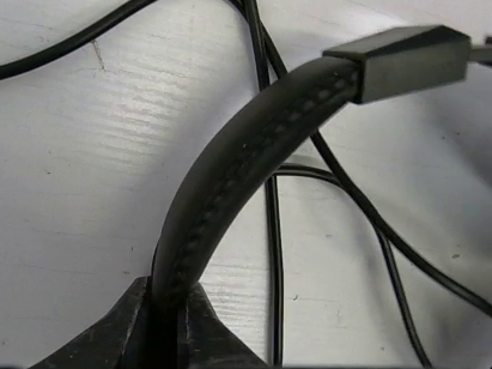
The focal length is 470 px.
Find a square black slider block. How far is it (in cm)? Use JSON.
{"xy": [408, 59], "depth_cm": 10.4}
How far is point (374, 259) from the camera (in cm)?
16.9
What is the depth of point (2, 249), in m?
0.137
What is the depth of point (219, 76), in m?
0.138
